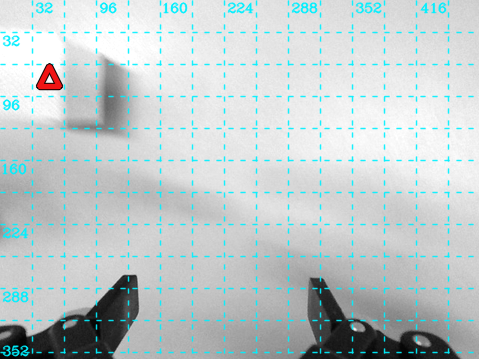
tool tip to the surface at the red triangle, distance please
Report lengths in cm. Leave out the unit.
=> 19.6
